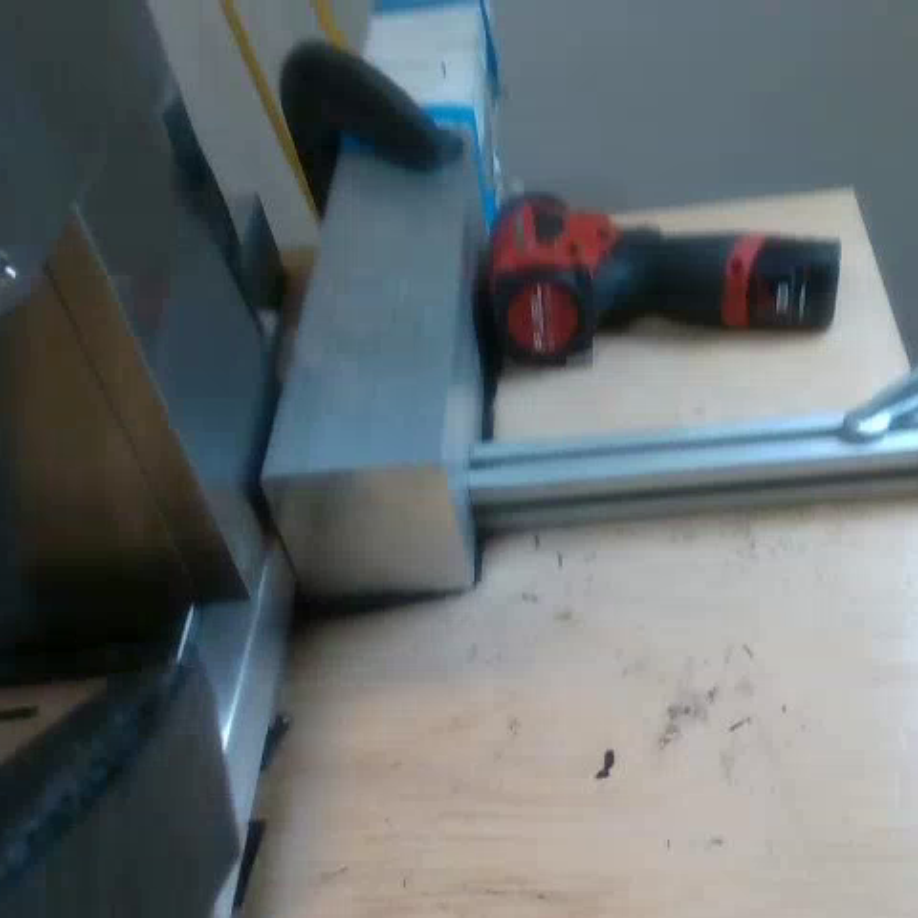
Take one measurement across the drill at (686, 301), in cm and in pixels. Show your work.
Actual size ~ 18.8 cm
Edges: (485, 271), (829, 323)
Size in pixels = sqrt((829 - 485)**2 + (323 - 271)**2) = 348 px
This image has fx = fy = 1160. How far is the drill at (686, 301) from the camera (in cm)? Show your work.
Distance = focal length * actual size / size in pixels = 1160 * 18.8 / 348 = 62.7 cm
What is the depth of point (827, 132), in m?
1.23
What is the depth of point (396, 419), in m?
0.50
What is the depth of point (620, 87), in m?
1.19
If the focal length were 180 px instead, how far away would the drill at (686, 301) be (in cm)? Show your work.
Distance = focal length * actual size / size in pixels = 180 * 18.8 / 348 = 9.7 cm
